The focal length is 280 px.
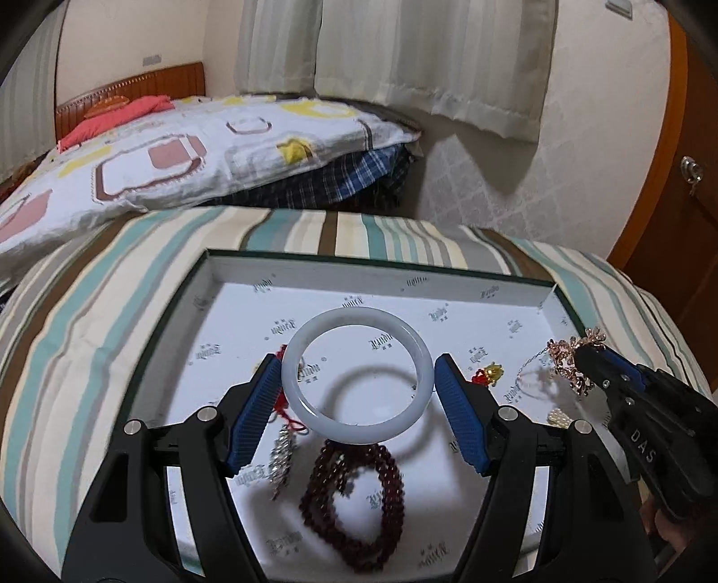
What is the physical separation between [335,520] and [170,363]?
0.142 metres

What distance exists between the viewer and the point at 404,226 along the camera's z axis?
1.165 feet

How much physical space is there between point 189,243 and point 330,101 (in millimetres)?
922

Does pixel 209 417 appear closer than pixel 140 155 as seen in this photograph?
Yes

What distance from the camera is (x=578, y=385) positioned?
14.0cm

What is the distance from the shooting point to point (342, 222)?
12.98 inches

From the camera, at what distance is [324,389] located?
167 millimetres

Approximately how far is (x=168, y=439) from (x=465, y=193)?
0.935 meters

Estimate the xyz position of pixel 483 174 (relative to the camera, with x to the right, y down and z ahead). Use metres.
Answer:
(0.386, -0.355, 0.743)

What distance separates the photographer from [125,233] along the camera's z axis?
0.887ft

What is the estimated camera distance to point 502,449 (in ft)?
0.198

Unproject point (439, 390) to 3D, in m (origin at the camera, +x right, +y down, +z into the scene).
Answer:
(0.033, 0.042, 0.107)

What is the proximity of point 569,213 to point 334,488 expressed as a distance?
853 millimetres

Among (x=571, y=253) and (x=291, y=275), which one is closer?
(x=291, y=275)

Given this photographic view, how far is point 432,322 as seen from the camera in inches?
8.67

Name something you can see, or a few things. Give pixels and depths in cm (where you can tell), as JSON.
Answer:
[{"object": "quilted bed", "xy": [180, 152], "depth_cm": 45.2}, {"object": "white-lined box", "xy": [375, 267], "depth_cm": 21.8}, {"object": "white jade bangle", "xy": [359, 433]}, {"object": "striped bedspread", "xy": [89, 314]}, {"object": "ornament", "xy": [563, 354], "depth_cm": 15.3}, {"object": "wooden door", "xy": [672, 202]}]

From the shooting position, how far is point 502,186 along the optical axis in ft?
2.361

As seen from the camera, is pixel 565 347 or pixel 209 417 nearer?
pixel 209 417
